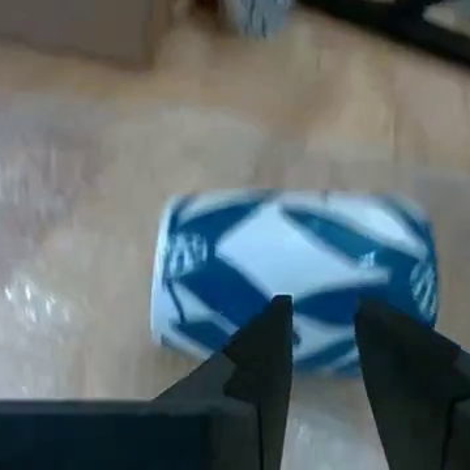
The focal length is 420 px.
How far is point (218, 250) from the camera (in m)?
0.151
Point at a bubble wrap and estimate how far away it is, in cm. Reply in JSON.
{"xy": [20, 183], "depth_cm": 23.6}
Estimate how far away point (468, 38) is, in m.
0.526
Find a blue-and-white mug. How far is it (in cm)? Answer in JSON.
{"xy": [328, 247], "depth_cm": 15.0}
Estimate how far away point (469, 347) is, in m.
0.247
